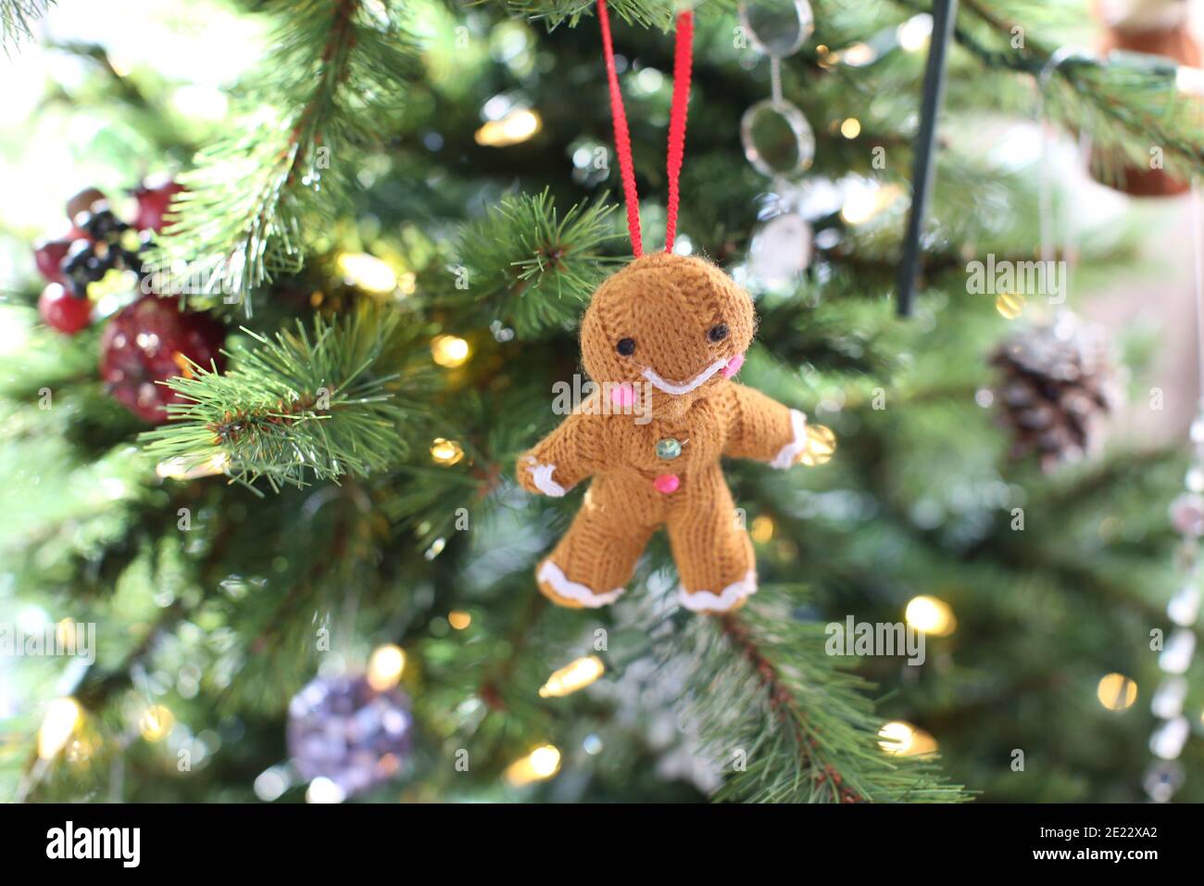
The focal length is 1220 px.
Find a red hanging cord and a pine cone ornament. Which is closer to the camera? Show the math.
Red hanging cord: at (679, 120), depth ≈ 34.2 cm
Pine cone ornament: at (1055, 389), depth ≈ 51.0 cm
Comparison: 34.2 < 51.0
Closer to the camera: red hanging cord
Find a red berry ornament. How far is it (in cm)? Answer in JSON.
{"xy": [156, 353], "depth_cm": 38.2}
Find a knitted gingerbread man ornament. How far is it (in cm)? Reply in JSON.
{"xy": [665, 441], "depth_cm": 34.9}
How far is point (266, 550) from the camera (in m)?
0.452
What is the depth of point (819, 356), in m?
0.440
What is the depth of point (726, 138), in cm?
46.6
